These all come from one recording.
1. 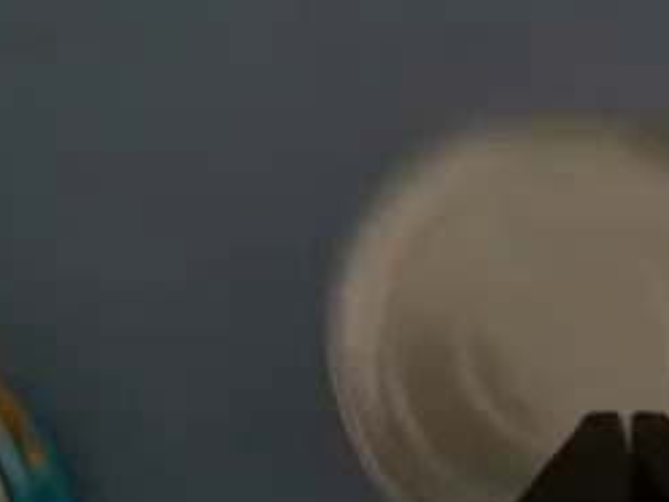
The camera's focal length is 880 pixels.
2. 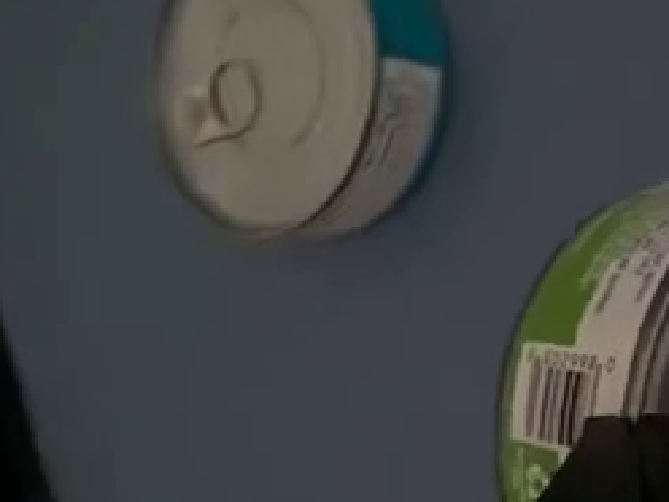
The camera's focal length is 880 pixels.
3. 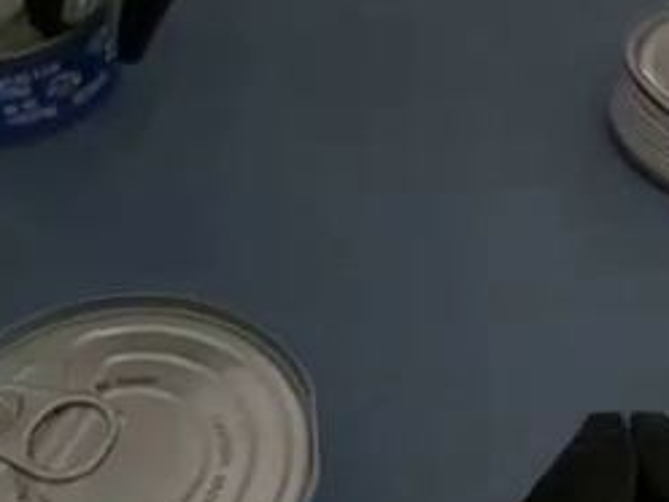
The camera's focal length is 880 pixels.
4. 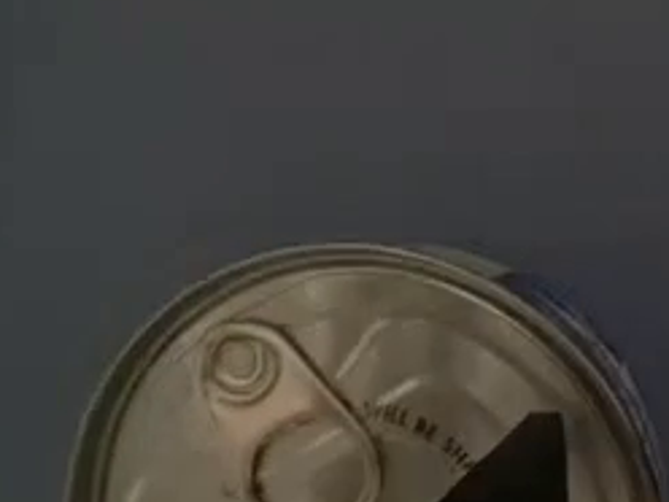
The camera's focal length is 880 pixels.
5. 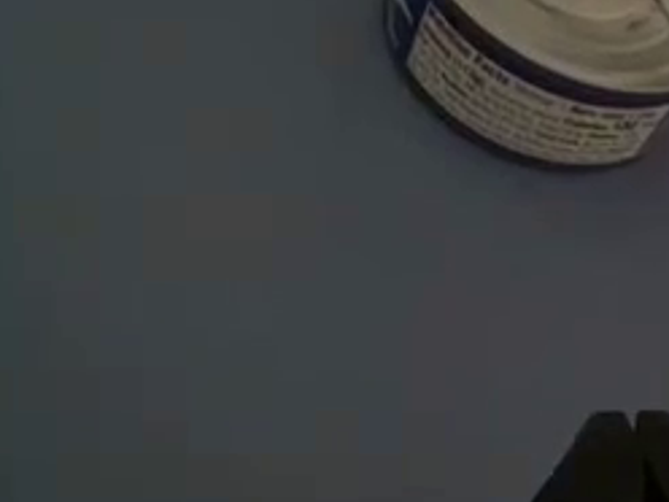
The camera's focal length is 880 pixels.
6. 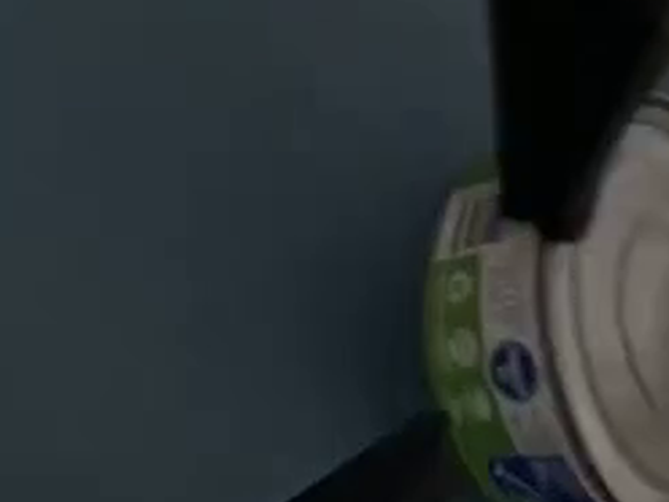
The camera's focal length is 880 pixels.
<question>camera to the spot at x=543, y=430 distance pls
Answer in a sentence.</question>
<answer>The spot at x=543, y=430 sits about 135 millimeters away.</answer>
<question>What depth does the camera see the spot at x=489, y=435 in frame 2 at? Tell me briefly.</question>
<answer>About 231 millimeters from the camera.</answer>
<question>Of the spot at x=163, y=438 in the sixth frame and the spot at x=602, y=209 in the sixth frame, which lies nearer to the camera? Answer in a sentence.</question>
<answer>The spot at x=602, y=209 in the sixth frame is closest.</answer>
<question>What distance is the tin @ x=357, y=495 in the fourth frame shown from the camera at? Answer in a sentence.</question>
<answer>It's roughly 108 millimeters from the lens.</answer>
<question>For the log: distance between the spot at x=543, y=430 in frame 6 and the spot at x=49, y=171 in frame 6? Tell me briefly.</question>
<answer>Looks like 106 millimeters.</answer>
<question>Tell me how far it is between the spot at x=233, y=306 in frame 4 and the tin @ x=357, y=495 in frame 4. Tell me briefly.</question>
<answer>Close to 28 millimeters.</answer>
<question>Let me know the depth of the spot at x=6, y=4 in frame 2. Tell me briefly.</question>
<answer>384 millimeters from the camera.</answer>
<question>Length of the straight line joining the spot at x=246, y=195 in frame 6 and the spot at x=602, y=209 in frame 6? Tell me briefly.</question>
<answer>About 78 millimeters apart.</answer>
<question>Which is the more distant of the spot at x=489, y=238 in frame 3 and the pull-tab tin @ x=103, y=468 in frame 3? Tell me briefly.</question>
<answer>Probably the spot at x=489, y=238 in frame 3.</answer>
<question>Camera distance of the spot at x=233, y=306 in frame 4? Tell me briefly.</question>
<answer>Roughly 113 millimeters.</answer>
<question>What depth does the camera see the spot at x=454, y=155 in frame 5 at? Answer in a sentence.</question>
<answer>The camera is 207 millimeters from the spot at x=454, y=155 in frame 5.</answer>
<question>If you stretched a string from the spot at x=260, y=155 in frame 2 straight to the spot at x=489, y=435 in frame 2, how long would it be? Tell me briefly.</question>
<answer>Somewhere around 97 millimeters.</answer>
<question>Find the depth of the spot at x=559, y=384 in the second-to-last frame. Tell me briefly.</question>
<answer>181 millimeters.</answer>
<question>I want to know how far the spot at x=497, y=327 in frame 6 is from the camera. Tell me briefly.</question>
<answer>Somewhere near 139 millimeters.</answer>
